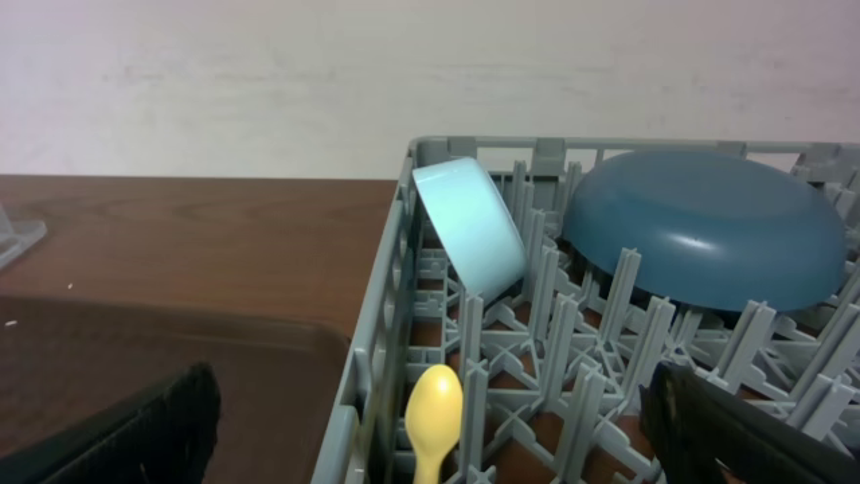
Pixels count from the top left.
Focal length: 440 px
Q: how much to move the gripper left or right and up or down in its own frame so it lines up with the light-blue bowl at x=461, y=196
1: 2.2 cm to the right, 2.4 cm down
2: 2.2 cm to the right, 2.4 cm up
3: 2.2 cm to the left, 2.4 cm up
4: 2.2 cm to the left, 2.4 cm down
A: 1
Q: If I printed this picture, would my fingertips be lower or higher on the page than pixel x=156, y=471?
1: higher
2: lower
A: 1
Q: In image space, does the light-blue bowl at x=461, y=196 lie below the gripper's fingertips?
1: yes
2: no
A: 2
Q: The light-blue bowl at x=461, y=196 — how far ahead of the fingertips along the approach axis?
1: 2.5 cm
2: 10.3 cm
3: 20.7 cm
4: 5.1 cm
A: 3
